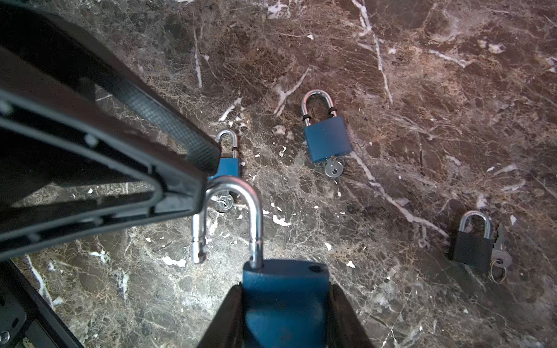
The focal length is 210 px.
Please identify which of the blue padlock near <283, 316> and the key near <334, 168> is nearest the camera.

blue padlock

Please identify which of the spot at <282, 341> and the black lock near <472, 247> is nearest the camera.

spot at <282, 341>

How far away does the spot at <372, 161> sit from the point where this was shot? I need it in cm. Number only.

23.0

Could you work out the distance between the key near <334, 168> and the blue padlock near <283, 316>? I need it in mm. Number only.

167

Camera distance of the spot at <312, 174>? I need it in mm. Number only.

238

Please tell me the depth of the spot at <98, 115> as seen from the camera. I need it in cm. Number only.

5.8

